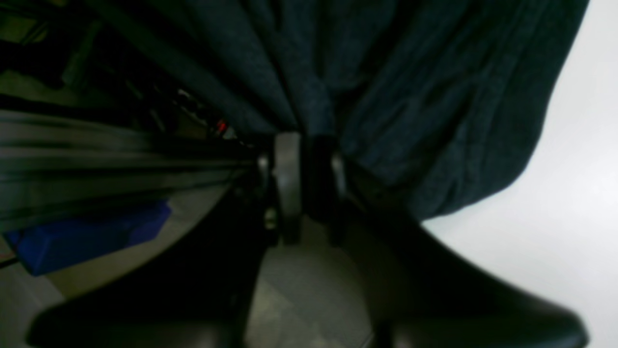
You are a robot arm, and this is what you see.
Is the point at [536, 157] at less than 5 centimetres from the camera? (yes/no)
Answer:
no
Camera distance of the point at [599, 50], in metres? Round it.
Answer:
0.10 metres
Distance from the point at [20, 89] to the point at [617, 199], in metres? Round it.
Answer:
1.57 metres
